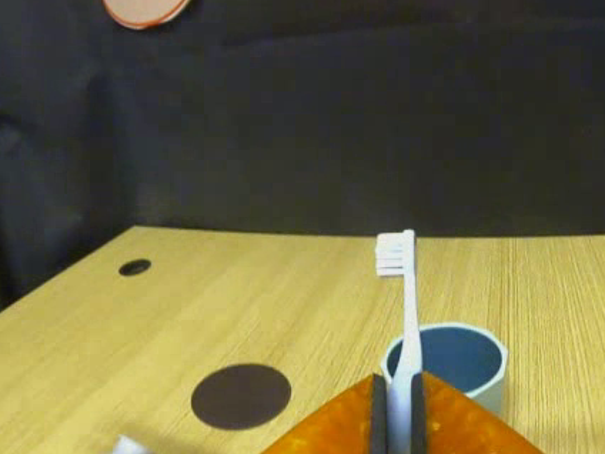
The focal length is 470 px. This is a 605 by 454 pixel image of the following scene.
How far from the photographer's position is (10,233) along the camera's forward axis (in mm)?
699

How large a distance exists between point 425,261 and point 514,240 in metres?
0.116

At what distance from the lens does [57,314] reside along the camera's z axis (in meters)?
0.547

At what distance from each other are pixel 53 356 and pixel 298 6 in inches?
21.30

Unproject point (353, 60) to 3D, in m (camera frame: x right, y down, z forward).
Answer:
(0.052, -0.211, 0.480)

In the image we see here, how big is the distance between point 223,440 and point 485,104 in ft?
1.461

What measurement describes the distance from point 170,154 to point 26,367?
425 mm

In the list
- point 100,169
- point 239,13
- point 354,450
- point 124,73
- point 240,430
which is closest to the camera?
point 354,450

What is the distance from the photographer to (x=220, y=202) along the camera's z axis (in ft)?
2.321

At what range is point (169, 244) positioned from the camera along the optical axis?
70.4 centimetres

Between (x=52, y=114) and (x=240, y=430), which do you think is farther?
(x=52, y=114)

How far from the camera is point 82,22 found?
62.9cm

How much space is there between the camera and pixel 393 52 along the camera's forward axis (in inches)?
17.81

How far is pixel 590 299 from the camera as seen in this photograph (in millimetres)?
376

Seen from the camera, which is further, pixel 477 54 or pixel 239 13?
pixel 239 13

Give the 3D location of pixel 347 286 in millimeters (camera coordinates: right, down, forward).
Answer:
(49, 76, 508)

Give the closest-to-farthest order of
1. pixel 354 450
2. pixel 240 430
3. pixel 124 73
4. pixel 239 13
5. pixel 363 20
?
pixel 354 450 → pixel 240 430 → pixel 363 20 → pixel 239 13 → pixel 124 73

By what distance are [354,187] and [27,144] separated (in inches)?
23.21

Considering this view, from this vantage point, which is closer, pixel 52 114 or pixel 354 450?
pixel 354 450

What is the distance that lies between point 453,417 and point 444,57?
1.393 ft

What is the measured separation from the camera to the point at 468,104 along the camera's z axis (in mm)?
450

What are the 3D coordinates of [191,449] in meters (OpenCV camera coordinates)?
(-0.097, 0.202, 0.321)

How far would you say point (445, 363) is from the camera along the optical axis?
0.935 ft
